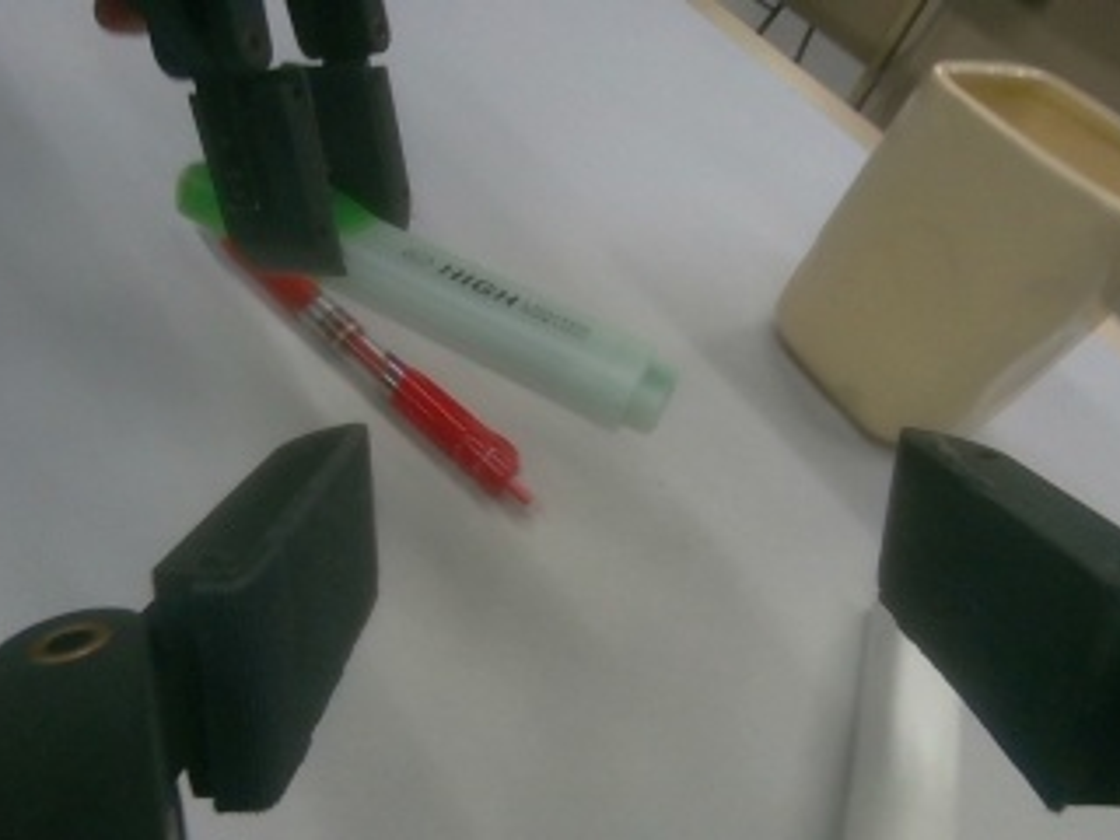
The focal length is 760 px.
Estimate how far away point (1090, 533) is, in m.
0.07
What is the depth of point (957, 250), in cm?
23.4
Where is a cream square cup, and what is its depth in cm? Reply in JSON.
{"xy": [971, 243], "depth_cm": 23.0}
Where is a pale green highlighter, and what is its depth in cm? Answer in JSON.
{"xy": [502, 316], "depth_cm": 16.4}
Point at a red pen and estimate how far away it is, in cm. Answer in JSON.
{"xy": [425, 404], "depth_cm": 21.9}
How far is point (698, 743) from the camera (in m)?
0.19
